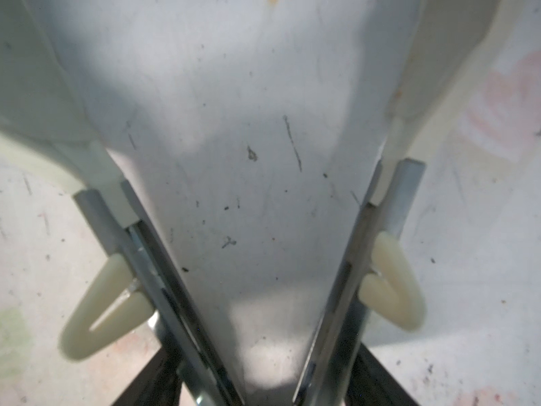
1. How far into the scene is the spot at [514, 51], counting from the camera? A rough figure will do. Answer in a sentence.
Along the camera's viewing axis, the spot at [514, 51] is 8 cm out.
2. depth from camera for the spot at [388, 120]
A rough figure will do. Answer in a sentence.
Measured from the camera, the spot at [388, 120] is 8 cm away.
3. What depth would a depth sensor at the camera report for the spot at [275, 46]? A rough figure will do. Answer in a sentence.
Judging by eye, the spot at [275, 46] is 8 cm from the camera.
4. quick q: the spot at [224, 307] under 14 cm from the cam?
yes
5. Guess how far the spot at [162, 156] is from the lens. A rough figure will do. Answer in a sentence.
Judging by eye, the spot at [162, 156] is 8 cm from the camera.
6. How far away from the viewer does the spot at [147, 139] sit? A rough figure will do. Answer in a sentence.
From the viewpoint of this photo, the spot at [147, 139] is 8 cm away.
